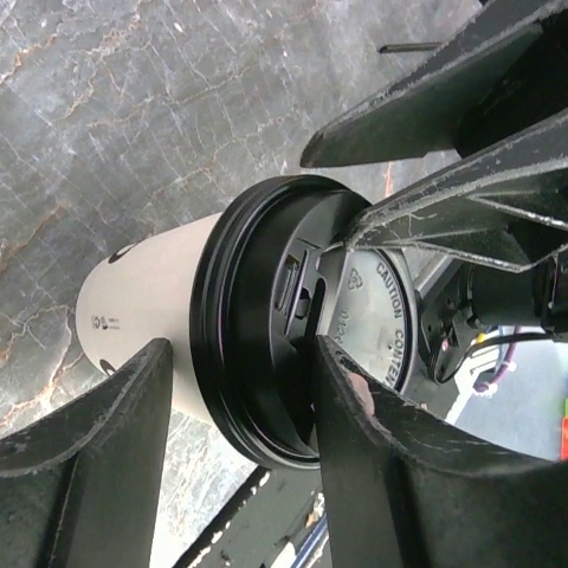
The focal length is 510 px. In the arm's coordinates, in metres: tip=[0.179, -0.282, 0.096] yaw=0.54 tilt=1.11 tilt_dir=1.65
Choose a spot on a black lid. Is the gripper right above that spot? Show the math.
Black lid: at (264, 284)
Where the gripper would land: (239, 349)
Error right in the picture ≈ -0.013 m, after correcting for the viewing angle (in raw pixels, the point is right of the landing spot)
Error up in the picture ≈ 0.017 m
Picture right, in the arm's axes = (cos(yaw), sin(yaw)) = (cos(0.54), sin(0.54)) = (0.858, 0.514)
Picture up, in the arm's axes = (-sin(yaw), cos(yaw)) = (-0.514, 0.858)
Move = error right × picture right + error up × picture up = -0.013 × (0.858, 0.514) + 0.017 × (-0.514, 0.858) = (-0.020, 0.008) m
New position = tip + move = (0.179, -0.282) + (-0.020, 0.008) = (0.159, -0.274) m
Distance to move = √((-0.020)² + 0.008²) = 0.022 m
Lined up (within 0.02 m)? 0.022 ≥ 0.02, so no
